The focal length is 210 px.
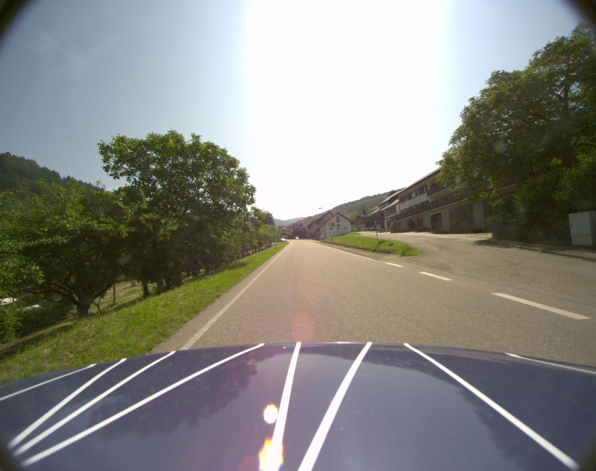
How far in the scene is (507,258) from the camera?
357 inches

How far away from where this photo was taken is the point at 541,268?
7189 mm

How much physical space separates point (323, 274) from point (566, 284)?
7.01 metres

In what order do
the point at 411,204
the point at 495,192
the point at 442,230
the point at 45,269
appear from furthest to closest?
the point at 411,204
the point at 442,230
the point at 495,192
the point at 45,269

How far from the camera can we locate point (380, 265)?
11.0m

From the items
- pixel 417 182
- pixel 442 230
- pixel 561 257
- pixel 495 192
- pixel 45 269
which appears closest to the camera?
pixel 45 269

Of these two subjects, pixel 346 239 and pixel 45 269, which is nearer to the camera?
pixel 45 269

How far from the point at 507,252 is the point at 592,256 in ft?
9.02

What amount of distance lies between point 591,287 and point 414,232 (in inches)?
1195

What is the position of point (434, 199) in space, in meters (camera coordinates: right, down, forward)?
(22.11, -6.33, 34.24)

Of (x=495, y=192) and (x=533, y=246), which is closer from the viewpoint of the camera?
(x=533, y=246)

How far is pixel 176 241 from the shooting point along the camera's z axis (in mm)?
8743

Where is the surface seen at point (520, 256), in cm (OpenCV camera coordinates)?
(970, 82, 916)

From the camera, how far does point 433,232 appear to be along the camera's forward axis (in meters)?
29.8

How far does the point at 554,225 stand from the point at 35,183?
20.4 metres

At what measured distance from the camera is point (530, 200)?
1102 centimetres

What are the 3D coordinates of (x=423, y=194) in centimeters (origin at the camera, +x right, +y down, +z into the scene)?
(2156, -742, 3624)

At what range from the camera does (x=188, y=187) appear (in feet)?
39.8

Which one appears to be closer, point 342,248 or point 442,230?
point 342,248

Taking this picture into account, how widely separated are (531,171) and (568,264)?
38.0 ft

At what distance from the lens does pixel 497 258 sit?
9.31m

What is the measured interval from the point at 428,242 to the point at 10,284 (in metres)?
20.8

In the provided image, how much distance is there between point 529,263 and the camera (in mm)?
8018
